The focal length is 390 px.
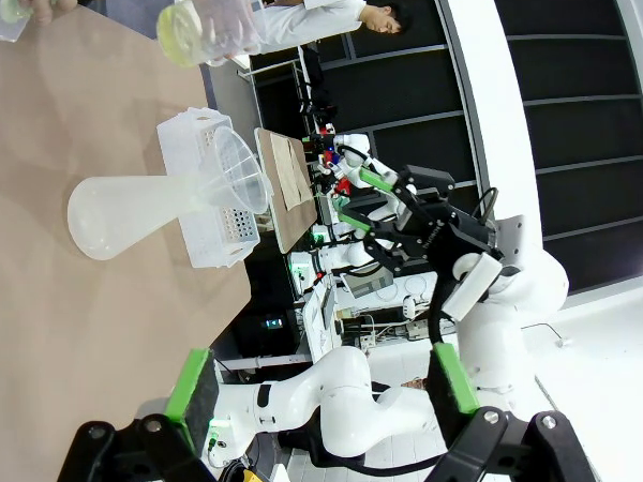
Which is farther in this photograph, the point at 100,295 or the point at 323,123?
the point at 323,123

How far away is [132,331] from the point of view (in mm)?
471

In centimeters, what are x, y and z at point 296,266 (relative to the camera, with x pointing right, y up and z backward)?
(-12.5, -12.4, -191.4)

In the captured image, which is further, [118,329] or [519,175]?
[519,175]

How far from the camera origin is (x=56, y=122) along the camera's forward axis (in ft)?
1.23

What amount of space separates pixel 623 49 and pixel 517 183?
2595 mm

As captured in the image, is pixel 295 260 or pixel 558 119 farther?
pixel 558 119

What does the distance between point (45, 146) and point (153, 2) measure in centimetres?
271.3

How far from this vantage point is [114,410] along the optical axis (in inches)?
15.36

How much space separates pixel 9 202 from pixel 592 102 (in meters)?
5.36

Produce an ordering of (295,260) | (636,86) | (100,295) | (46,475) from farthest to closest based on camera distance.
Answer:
(636,86), (295,260), (100,295), (46,475)

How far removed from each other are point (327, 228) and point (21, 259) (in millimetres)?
2437

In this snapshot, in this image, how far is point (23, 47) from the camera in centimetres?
31.1

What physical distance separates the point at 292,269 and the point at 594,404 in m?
2.99

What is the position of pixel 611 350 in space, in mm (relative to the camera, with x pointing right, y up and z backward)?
(3084, -1155, -3192)

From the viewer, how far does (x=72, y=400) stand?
330mm

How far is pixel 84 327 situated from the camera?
14.98 inches

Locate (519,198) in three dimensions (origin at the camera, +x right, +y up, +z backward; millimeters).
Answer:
(2300, 501, -4105)

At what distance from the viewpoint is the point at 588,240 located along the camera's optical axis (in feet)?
13.72

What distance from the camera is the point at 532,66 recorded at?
3.84m

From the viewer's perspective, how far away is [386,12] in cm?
206.9

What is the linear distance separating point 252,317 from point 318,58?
3.25 m

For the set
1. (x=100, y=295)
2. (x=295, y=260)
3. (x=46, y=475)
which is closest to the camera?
(x=46, y=475)
